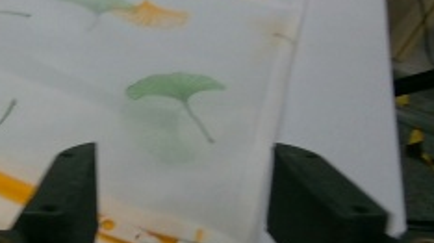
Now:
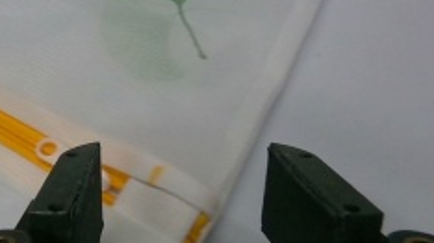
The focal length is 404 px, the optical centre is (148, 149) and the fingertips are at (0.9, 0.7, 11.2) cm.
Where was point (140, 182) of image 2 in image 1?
out of view
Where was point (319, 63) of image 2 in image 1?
[293, 139]
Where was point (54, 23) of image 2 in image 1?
[88, 122]
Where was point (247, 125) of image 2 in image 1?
[254, 190]
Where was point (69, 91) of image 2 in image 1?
[111, 177]
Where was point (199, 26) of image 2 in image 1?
[203, 118]
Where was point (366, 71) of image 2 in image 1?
[326, 141]
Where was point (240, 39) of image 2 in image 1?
[234, 125]
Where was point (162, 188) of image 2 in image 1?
out of view
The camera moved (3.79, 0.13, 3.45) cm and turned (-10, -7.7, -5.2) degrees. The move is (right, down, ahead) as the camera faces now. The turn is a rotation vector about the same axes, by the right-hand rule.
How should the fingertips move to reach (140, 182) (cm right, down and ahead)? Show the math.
In image 1: out of view, so can't triangulate
Depth ≈ 12.9 cm
Right of the camera = (x - centre x) · depth / focal length = (140 - 148) · 12.9 / 404 = -0.3 cm
Down from the camera = (y - centre y) · depth / focal length = (182 - 149) · 12.9 / 404 = 1.1 cm
From the fingertips = (right, down, depth) - fingertips = (-0.3, 1.1, 12.9) - (0.9, 0.7, 11.2) = (-1.2, 0.4, 1.7) cm
If I closed now, would that point be between the fingertips? maybe
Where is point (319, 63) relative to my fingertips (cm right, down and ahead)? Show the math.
In image 1: (293, 139)
Lens distortion: small
Corrected for the turn = (293, 139) rotated by (10, 7.7, 5.2) degrees = (365, 82)
Shift in x = 365 - 319 = 46 px
Pixels from centre = 365 - 148 = 217 px
Depth = (focal length · move right - pixels from centre · move ahead) / shift = (404 · 3.79 - 217 · 3.45) / 46 = (1531.16 - 748.65) / 46 = 782.51 / 46 = 17.0 cm
Right of the camera = (x - centre x) · depth / focal length = (319 - 148) · 17.0 / 404 = 7.2 cm
Down from the camera = (y - centre y) · depth / focal length = (63 - 149) · 17.0 / 404 = -3.6 cm
From the fingertips = (right, down, depth) - fingertips = (7.2, -3.6, 17.0) - (0.9, 0.7, 11.2) = (6.3, -4.3, 5.8) cm
If I closed now, would that point be between the fingertips? no
